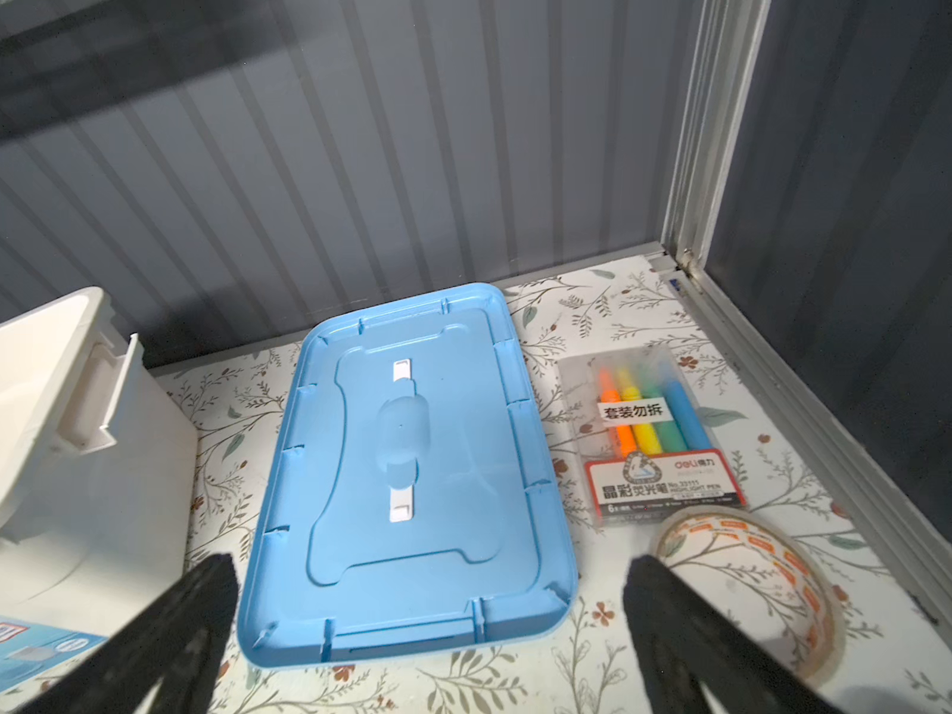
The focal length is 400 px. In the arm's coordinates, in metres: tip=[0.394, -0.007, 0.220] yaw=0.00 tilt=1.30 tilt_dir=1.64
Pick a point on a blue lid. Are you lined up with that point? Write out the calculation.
Blue lid: at (414, 552)
Where the gripper would land, going straight down: (507, 713)
Gap right in the picture ≈ -0.057 m
Gap up in the picture ≈ 0.088 m
Picture right, in the arm's axes = (cos(yaw), sin(yaw)) = (cos(0.00), sin(0.00)) = (1.000, 0.000)
Picture up, in the arm's axes = (-sin(yaw), cos(yaw)) = (0.000, 1.000)
Move = gap right · picture right + gap up · picture up = -0.057 · (1.000, 0.000) + 0.088 · (0.000, 1.000) = (-0.057, 0.088) m
Goal = tip + move = (0.394, -0.007) + (-0.057, 0.088) = (0.337, 0.081) m
Length of the move = √((-0.057)² + 0.088²) = 0.105 m
Lined up (within 0.02 m)? 0.105 ≥ 0.02, so no
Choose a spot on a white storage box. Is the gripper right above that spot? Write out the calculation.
White storage box: at (37, 443)
Where the gripper would land, going straight down: (507, 713)
Gap right in the picture ≈ -0.238 m
Gap up in the picture ≈ 0.100 m
Picture right, in the arm's axes = (cos(yaw), sin(yaw)) = (cos(0.00), sin(0.00)) = (1.000, 0.000)
Picture up, in the arm's axes = (-sin(yaw), cos(yaw)) = (0.000, 1.000)
Move = gap right · picture right + gap up · picture up = -0.238 · (1.000, 0.000) + 0.100 · (0.000, 1.000) = (-0.238, 0.100) m
Goal = tip + move = (0.394, -0.007) + (-0.238, 0.100) = (0.156, 0.093) m
Length of the move = √((-0.238)² + 0.100²) = 0.258 m
Lined up (within 0.02 m)? 0.258 ≥ 0.02, so no
